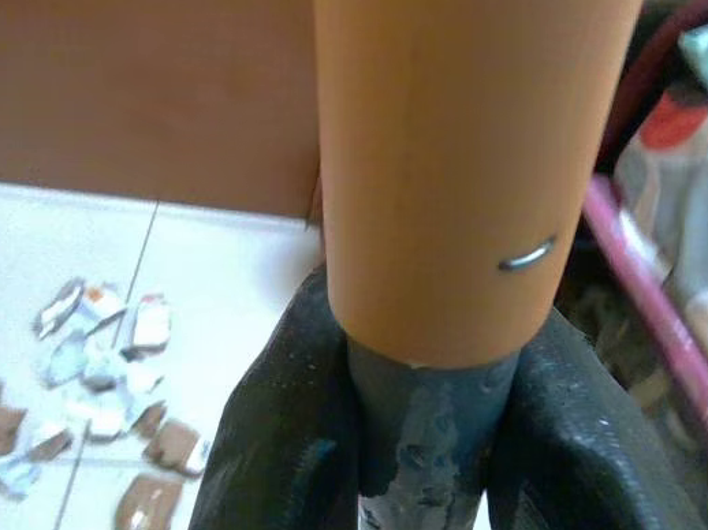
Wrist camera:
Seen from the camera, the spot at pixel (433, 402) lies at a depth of 6.2 cm.
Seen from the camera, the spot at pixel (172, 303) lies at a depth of 100.7 cm.
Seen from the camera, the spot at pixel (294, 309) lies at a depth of 7.5 cm.
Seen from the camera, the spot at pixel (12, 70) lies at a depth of 95.3 cm.
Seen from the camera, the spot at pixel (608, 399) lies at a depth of 6.2 cm.
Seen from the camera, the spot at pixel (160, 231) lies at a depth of 112.2 cm.
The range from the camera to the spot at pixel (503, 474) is 7.0 cm.
